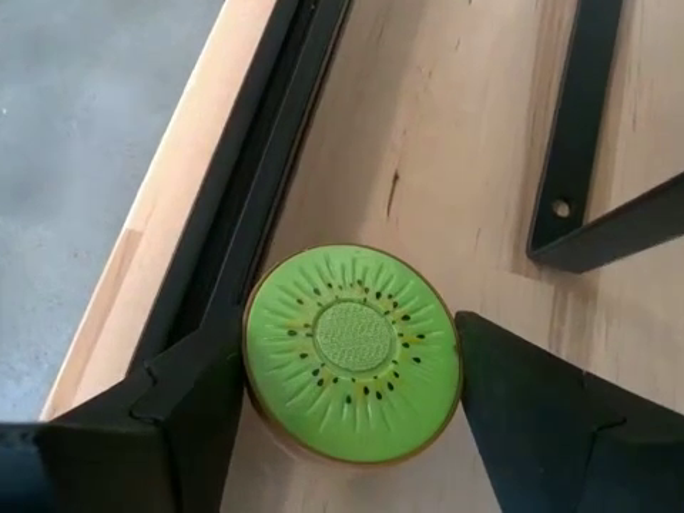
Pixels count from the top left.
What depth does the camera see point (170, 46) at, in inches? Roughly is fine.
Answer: Approx. 43 in
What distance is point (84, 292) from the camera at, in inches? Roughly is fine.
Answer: Approx. 37 in
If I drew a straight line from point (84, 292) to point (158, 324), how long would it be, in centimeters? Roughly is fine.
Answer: Approx. 96 cm
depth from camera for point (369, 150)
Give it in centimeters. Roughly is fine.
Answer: Approx. 14 cm
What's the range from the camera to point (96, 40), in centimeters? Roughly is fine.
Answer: Approx. 109 cm
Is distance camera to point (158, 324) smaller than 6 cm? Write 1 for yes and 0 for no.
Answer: 0
